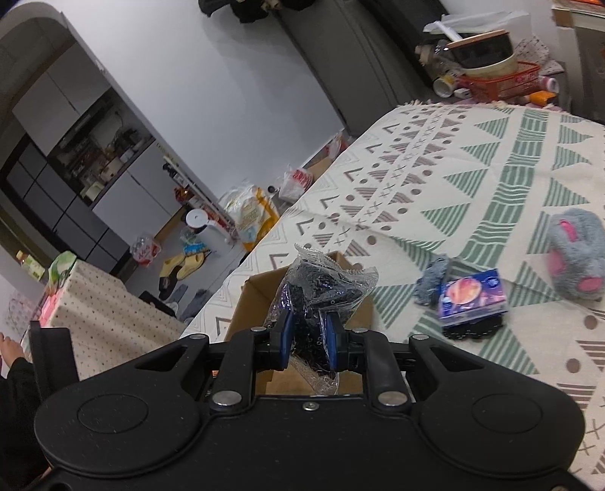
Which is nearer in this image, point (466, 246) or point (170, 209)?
point (466, 246)

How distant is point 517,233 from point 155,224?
2.575m

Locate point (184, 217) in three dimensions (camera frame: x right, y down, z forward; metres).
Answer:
(-1.087, -0.276, 2.271)

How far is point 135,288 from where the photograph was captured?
205.8cm

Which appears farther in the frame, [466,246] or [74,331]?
[74,331]

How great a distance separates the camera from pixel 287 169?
151.5 cm

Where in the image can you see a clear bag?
[325, 287]

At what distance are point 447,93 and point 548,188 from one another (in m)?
0.510

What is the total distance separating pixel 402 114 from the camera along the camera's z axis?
1.970 feet

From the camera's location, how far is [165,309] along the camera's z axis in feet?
4.313

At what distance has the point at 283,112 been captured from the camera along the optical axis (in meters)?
1.407

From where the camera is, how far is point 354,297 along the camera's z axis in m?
0.130

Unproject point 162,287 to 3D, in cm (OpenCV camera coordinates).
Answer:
(-92.8, 24.3, 158.7)

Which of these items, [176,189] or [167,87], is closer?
[167,87]

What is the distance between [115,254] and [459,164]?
10.171 feet

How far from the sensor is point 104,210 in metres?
1.925

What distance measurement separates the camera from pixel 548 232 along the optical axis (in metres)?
0.244

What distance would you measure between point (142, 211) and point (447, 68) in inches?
95.09
